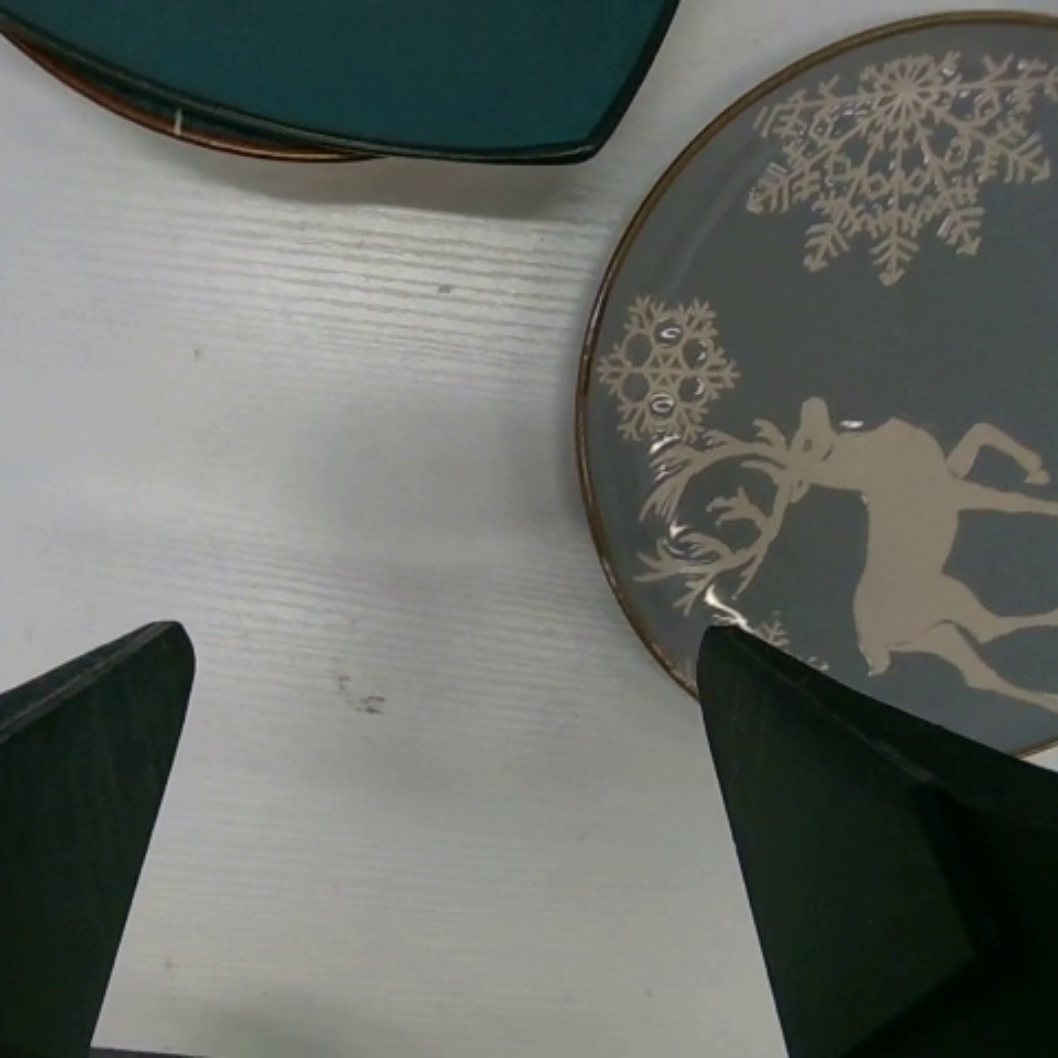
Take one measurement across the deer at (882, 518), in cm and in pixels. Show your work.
Actual size ≈ 6.7 cm
Edges: (857, 638), (903, 420)
Size in pixels = √((903 − 857)² + (638 − 420)²) = 223 px
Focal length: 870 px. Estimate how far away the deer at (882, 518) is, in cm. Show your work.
Distance from the camera = focal length × actual size ÷ size in pixels = 870 × 6.7 ÷ 223 = 26.1 cm
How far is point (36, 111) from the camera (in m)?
0.237
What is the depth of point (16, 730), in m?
0.095
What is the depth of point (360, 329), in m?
0.251
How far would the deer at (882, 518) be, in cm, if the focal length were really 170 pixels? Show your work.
Distance from the camera = focal length × actual size ÷ size in pixels = 170 × 6.7 ÷ 223 = 5.1 cm
